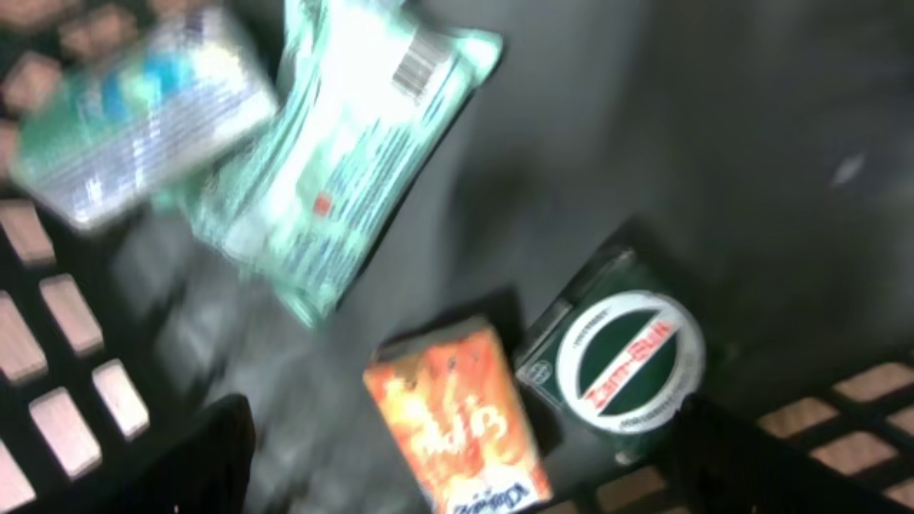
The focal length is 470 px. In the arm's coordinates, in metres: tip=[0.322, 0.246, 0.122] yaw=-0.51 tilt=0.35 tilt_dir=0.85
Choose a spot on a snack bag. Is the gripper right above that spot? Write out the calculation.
Snack bag: at (443, 391)
Where the gripper would land: (440, 310)
Gap right in the picture ~ 0.000 m
Gap up in the picture ~ -0.023 m
Picture right, in the arm's axes = (cos(yaw), sin(yaw)) = (cos(-0.51), sin(-0.51)) = (0.873, -0.488)
Picture up, in the arm's axes = (-sin(yaw), cos(yaw)) = (0.488, 0.873)
Move = gap right * picture right + gap up * picture up = 0.000 * (0.873, -0.488) + (-0.023) * (0.488, 0.873) = (-0.011, -0.020) m
Target = tip + move = (0.322, 0.246) + (-0.011, -0.020) = (0.311, 0.226) m
Length of the move = sqrt((-0.011)**2 + (-0.020)**2) = 0.023 m
Lined up (within 0.02 m)? 0.023 >= 0.02, so no
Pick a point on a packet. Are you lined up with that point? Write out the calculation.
Packet: at (144, 114)
Where the gripper would land: (440, 310)
Gap right in the picture ~ -0.093 m
Gap up in the picture ~ 0.072 m
Picture right, in the arm's axes = (cos(yaw), sin(yaw)) = (cos(-0.51), sin(-0.51)) = (0.873, -0.488)
Picture up, in the arm's axes = (-sin(yaw), cos(yaw)) = (0.488, 0.873)
Move = gap right * picture right + gap up * picture up = -0.093 * (0.873, -0.488) + 0.072 * (0.488, 0.873) = (-0.046, 0.108) m
Target = tip + move = (0.322, 0.246) + (-0.046, 0.108) = (0.276, 0.354) m
Length of the move = sqrt((-0.046)**2 + 0.108**2) = 0.117 m
Lined up (within 0.02 m)? 0.117 >= 0.02, so no
